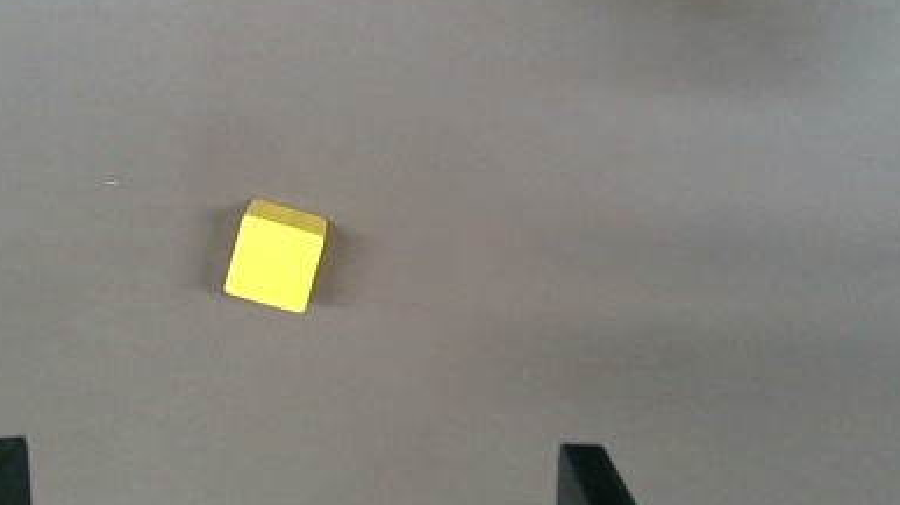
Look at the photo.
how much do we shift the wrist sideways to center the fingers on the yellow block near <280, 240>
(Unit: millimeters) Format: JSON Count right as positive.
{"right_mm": -33}
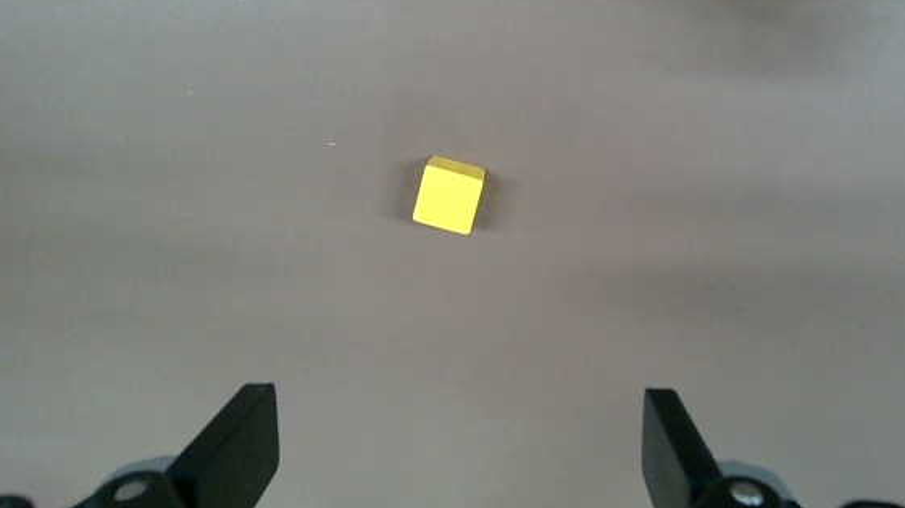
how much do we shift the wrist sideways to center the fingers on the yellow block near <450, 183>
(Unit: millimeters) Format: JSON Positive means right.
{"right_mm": -32}
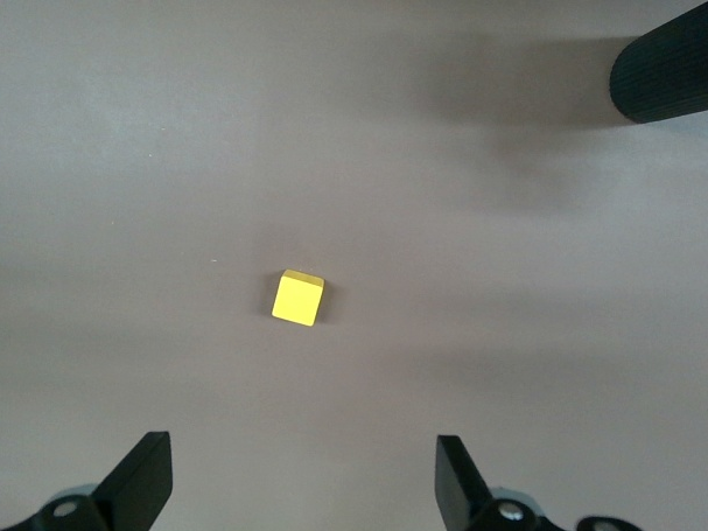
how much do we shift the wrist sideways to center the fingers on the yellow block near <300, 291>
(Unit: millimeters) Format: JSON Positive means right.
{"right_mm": -28}
